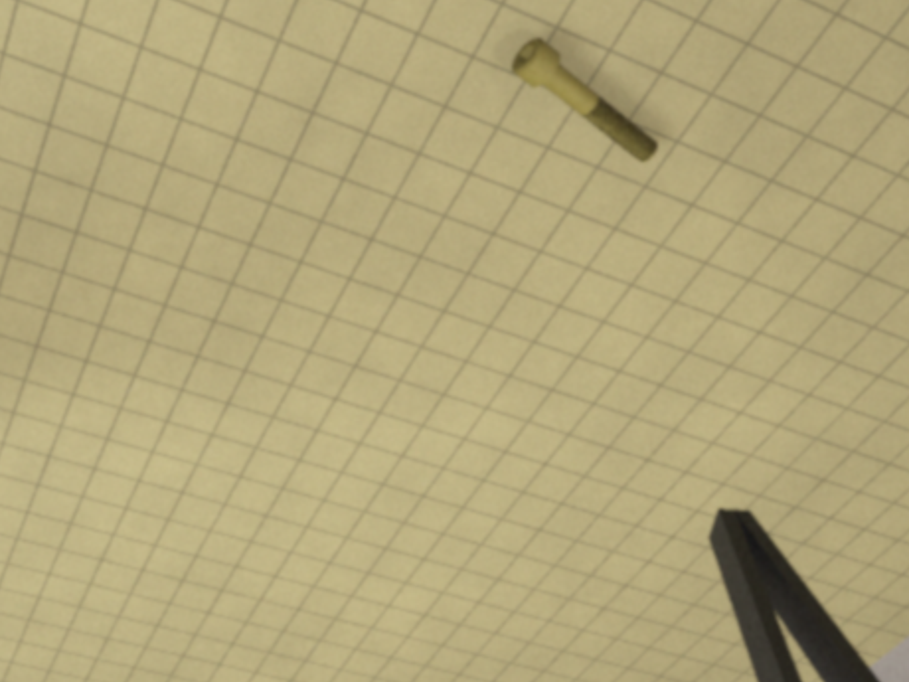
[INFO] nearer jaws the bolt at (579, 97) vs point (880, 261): bolt at (579, 97)
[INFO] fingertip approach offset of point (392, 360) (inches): 10.6
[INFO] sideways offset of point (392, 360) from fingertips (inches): right: 0.6
